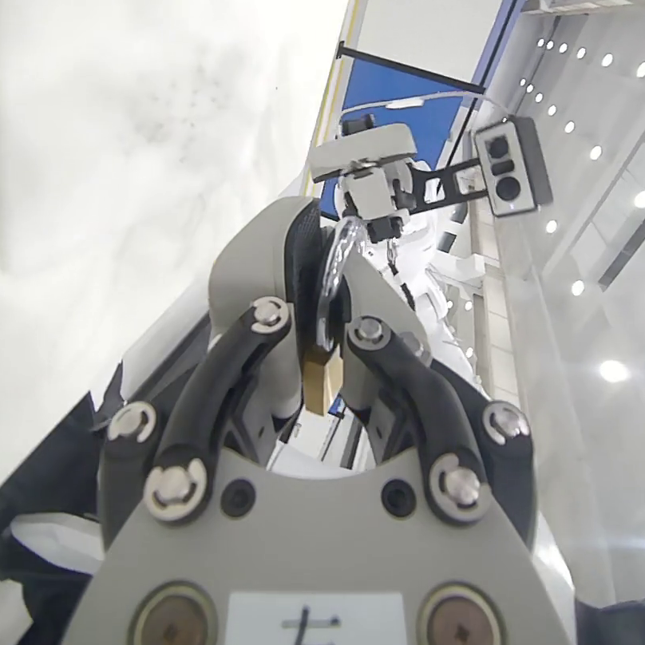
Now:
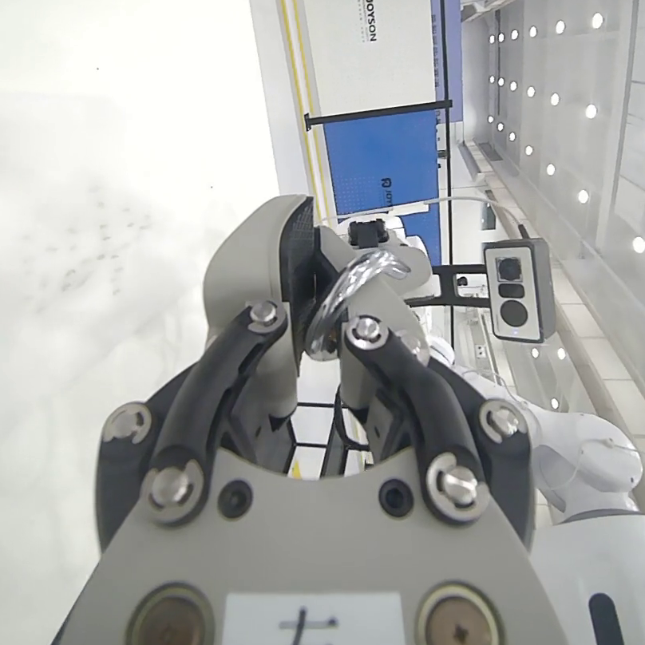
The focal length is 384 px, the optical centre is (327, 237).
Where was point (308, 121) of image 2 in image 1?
[341, 49]
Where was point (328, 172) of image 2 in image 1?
[340, 108]
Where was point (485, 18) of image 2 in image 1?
[544, 19]
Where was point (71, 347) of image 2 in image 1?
[135, 198]
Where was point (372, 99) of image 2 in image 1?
[410, 53]
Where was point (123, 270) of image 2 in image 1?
[193, 141]
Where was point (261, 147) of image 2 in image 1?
[322, 65]
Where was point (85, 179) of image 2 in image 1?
[199, 38]
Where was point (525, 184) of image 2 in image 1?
hidden
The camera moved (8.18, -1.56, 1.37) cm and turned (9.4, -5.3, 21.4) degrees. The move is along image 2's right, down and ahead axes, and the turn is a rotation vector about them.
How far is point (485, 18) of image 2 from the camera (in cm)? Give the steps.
Match in image 1: (544, 19)
Lens distortion: too large to triangulate
Depth ≈ 650.7 cm
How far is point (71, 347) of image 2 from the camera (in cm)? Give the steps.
Match in image 1: (135, 198)
Lens distortion: too large to triangulate
Depth ≈ 27.8 cm
